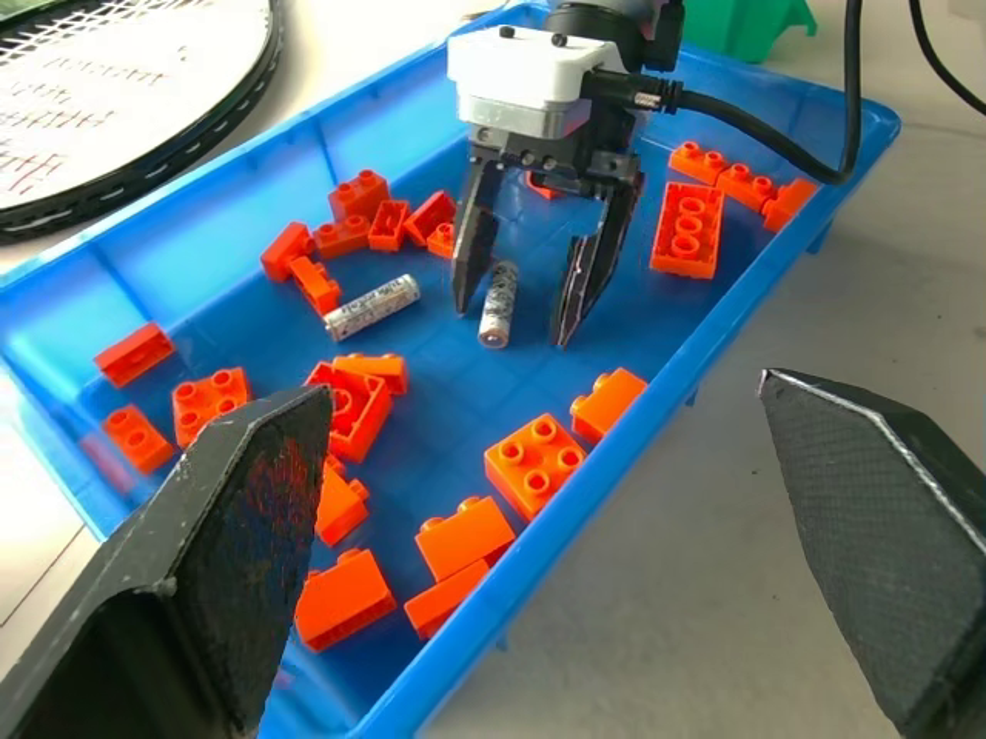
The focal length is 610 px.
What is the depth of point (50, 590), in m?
0.21
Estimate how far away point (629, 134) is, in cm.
23.8
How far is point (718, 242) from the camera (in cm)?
27.6
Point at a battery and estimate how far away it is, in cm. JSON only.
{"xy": [402, 291], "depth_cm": 27.7}
